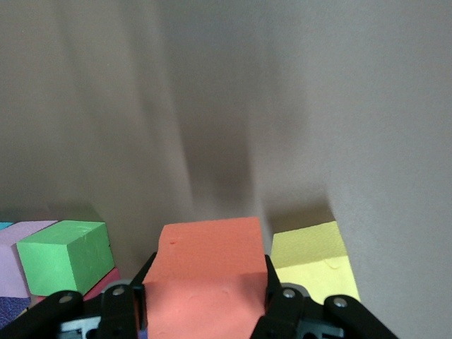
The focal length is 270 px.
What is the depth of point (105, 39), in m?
0.25
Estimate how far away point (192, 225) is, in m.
0.17
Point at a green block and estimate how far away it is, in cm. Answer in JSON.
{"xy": [66, 256], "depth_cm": 25.9}
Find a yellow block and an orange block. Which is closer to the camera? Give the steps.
Yellow block: at (309, 258), depth: about 20.8 cm
Orange block: at (205, 282), depth: about 12.2 cm
Comparison: 12.2 < 20.8
Closer to the camera: orange block
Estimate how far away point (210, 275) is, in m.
0.12
